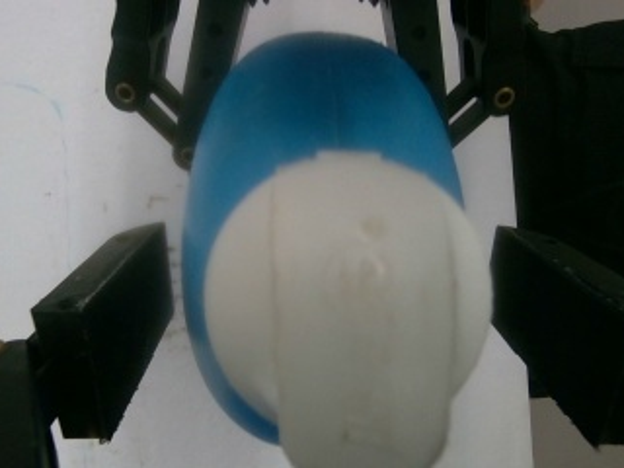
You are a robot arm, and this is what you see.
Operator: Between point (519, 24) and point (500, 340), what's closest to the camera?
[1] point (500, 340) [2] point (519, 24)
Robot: 2
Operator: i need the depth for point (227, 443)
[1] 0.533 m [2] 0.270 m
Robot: 2
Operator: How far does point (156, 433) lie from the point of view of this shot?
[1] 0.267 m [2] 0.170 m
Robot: 1
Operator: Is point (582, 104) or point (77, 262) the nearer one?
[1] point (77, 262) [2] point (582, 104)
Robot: 1
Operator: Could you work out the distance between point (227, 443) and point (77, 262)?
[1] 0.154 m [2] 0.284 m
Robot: 1
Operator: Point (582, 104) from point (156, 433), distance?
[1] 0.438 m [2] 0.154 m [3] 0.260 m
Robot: 1
